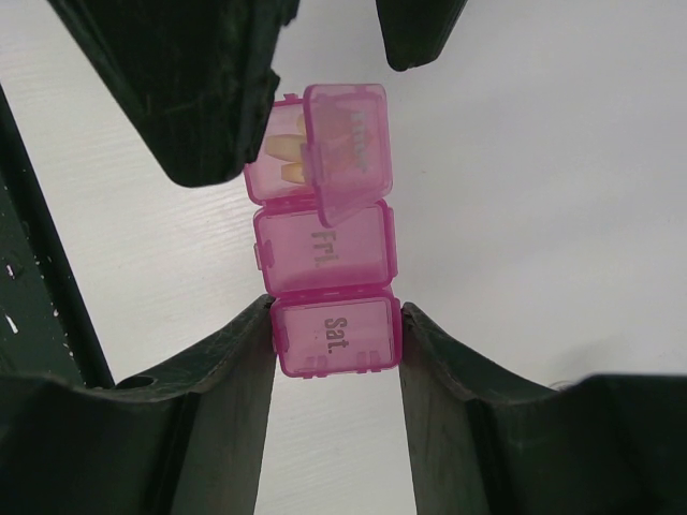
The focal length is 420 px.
if the fingers only open to 9 cm, is the pink pill box located at (318, 179) too wide for them?

No

Along the camera's axes, how far is it from the lid located at (306, 258) to the pink pill box located at (318, 179) in each of left/right, up/down and forward/back? (Unit: cm)

0.4 cm right, then 2.0 cm up, then 1.2 cm back

